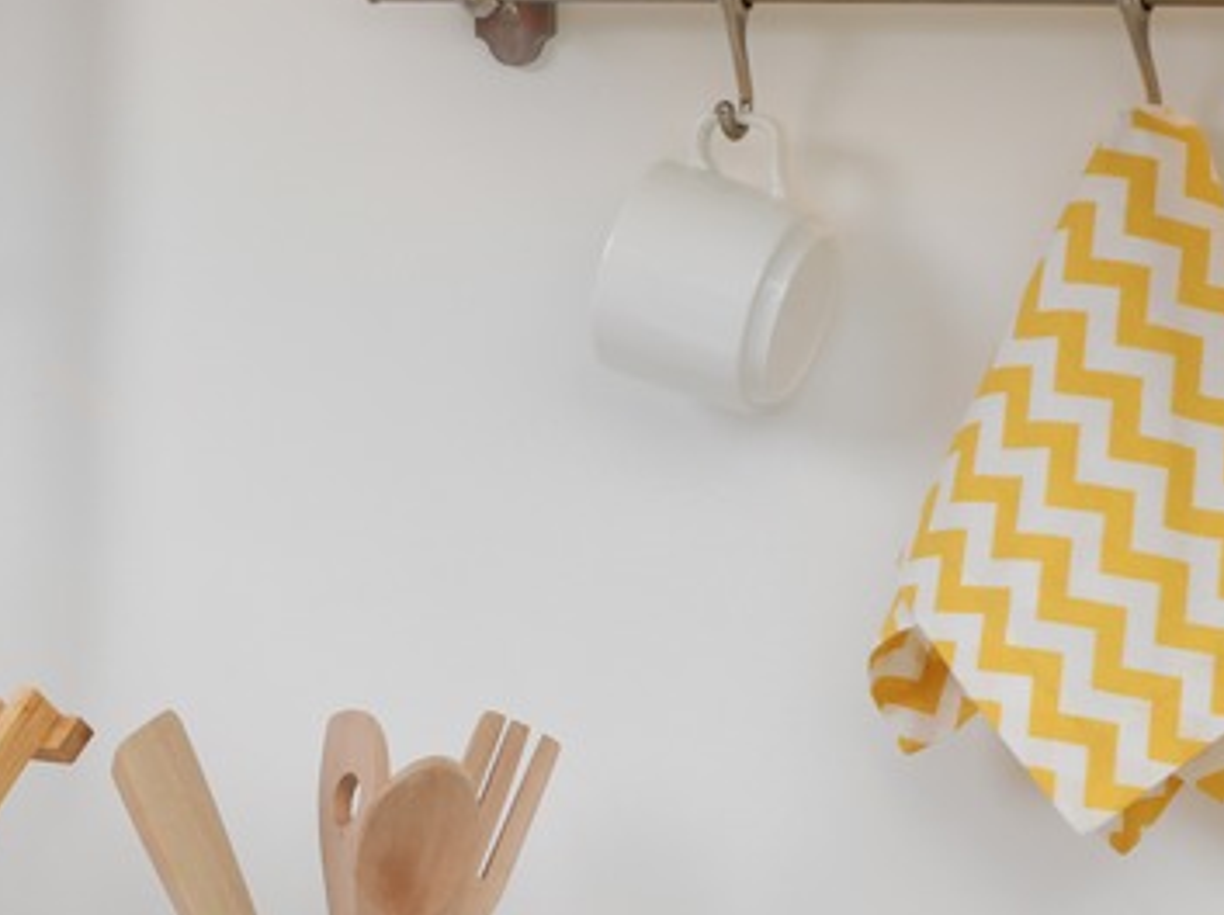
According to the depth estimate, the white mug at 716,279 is 1.81 m from the camera.
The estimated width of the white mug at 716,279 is 0.09 m.
